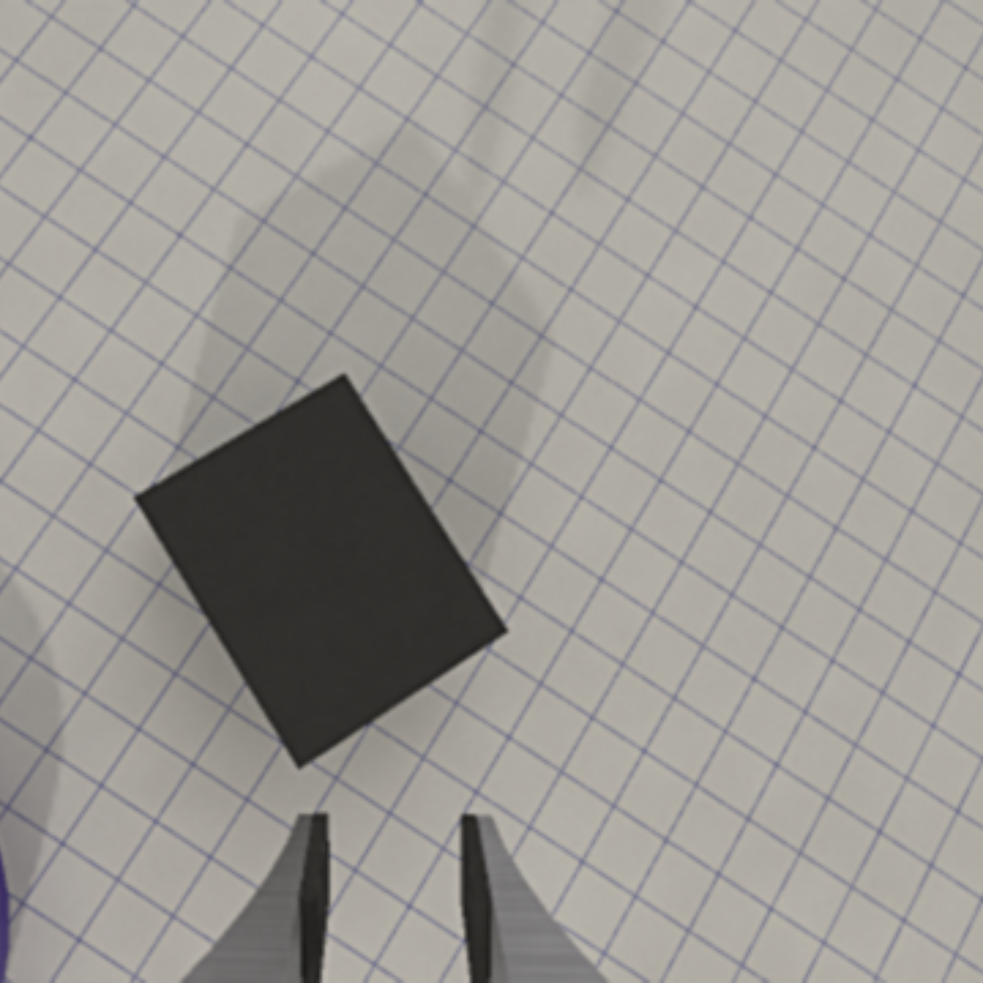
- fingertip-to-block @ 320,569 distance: 60 mm
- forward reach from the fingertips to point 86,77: 116 mm
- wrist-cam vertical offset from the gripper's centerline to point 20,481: up: 42 mm
